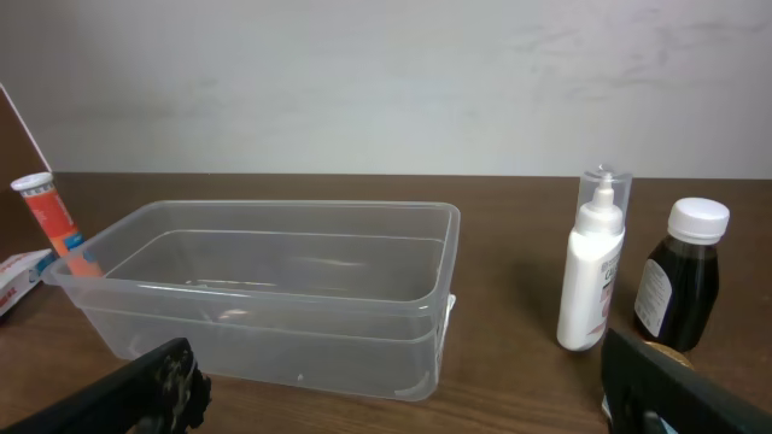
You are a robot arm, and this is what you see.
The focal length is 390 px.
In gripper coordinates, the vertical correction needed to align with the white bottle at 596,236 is 2 inches down.
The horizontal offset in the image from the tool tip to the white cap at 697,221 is 8 inches to the right.
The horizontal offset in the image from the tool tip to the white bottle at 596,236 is 5 inches to the right.
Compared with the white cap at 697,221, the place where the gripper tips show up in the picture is lower.
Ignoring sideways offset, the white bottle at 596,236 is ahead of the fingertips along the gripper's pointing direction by 6 inches.
